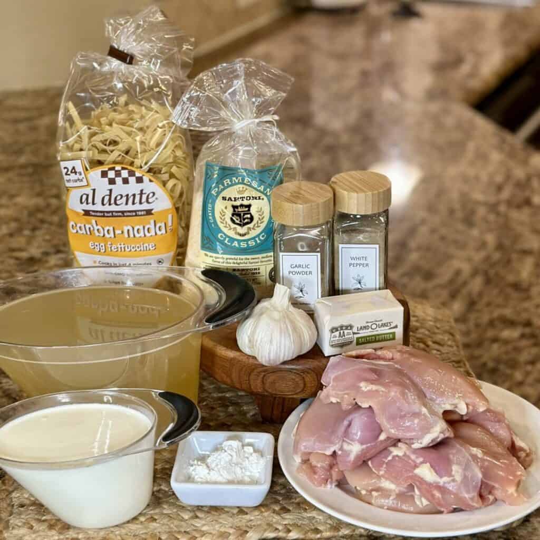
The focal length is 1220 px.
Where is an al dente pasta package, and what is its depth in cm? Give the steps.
Pixel: (129, 147)
Edges: (122, 263), (140, 13)
Apparent size = sqrt((140 - 122)^2 + (263 - 13)^2) = 251 px
Physical size ≈ 22.5 cm
Depth = focal length * physical size / apparent size = 1220 * 22.5 / 251 = 109.4 cm
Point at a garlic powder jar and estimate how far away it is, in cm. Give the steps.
Pixel: (302, 241)
Edges: (300, 181), (306, 311)
Apparent size = sqrt((306 - 300)^2 + (311 - 181)^2) = 130 px
Physical size ≈ 10.7 cm
Depth = focal length * physical size / apparent size = 1220 * 10.7 / 130 = 100.4 cm
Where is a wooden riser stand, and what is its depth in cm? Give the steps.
Pixel: (267, 378)
Edges: (207, 373), (408, 342)
Apparent size = sqrt((408 - 207)^2 + (373 - 342)^2) = 203 px
Physical size ≈ 16.4 cm
Depth = focal length * physical size / apparent size = 1220 * 16.4 / 203 = 98.6 cm
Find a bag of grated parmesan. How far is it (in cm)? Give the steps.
Pixel: (237, 166)
Edges: (239, 60), (260, 296)
Apparent size = sqrt((260 - 239)^2 + (296 - 60)^2) = 237 px
Physical size ≈ 20.5 cm
Depth = focal length * physical size / apparent size = 1220 * 20.5 / 237 = 105.5 cm
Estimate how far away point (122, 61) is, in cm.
112.0
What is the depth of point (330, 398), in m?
0.925
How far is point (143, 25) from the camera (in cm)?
112.5
